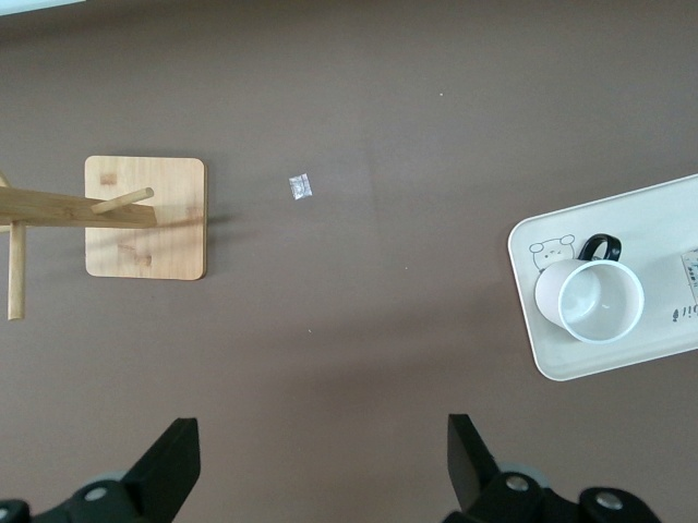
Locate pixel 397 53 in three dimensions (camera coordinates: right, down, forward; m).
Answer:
(0.058, -0.273, 0.539)

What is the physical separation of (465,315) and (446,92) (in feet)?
0.954

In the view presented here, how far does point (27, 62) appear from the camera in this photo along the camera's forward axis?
557 mm

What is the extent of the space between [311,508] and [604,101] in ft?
2.187

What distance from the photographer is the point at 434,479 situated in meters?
0.575

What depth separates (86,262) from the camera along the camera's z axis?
56.3 cm

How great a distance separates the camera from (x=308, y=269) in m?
0.562

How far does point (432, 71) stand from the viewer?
1.769 feet

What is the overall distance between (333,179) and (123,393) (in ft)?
1.357

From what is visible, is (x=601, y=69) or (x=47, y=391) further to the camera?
(x=47, y=391)

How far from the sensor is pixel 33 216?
0.352 m

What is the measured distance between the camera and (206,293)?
56.9 cm

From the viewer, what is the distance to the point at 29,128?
562mm

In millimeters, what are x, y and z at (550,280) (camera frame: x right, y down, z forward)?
(243, 18, 517)

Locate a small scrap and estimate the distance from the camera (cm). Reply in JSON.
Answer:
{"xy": [300, 189], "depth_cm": 55.5}

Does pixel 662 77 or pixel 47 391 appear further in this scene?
pixel 47 391

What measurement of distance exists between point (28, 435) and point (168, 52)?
56.3 centimetres
